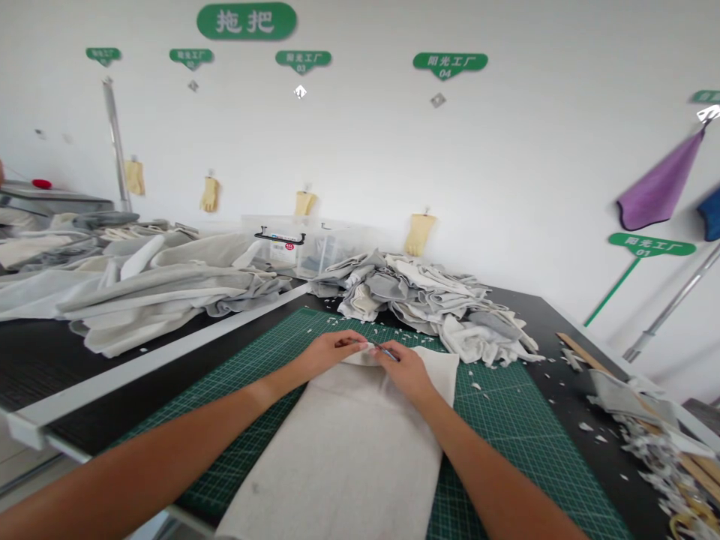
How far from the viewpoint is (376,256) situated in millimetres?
773

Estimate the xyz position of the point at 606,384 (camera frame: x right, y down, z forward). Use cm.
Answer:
(54.2, 33.2, 46.2)

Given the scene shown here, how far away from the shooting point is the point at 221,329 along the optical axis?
1.871 feet

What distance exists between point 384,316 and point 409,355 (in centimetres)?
29.4

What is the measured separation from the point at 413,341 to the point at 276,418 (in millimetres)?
358

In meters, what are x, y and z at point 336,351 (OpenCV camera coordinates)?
(-0.038, 0.190, 0.415)

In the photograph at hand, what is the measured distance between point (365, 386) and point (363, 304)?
307 mm

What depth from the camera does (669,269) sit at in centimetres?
98.1

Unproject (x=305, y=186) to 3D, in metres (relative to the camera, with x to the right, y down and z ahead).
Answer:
(-0.330, -0.694, 1.459)

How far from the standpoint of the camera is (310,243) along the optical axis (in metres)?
1.175

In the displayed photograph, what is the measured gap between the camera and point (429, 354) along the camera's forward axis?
52.4cm

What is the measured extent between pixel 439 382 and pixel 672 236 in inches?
58.23

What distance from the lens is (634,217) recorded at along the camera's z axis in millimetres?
929

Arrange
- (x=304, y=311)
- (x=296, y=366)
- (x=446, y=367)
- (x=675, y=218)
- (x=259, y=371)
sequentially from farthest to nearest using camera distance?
(x=675, y=218) → (x=304, y=311) → (x=446, y=367) → (x=259, y=371) → (x=296, y=366)

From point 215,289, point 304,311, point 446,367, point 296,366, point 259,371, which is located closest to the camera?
point 296,366

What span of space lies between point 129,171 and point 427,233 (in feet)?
8.624

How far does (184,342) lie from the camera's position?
0.510 m

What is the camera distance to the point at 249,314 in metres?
0.640

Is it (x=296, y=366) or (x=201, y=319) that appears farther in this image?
(x=201, y=319)

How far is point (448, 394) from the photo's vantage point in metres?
0.414

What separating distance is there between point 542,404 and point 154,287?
87.7 cm

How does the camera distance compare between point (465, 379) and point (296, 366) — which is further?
point (465, 379)

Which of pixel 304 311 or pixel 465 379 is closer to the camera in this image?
pixel 465 379
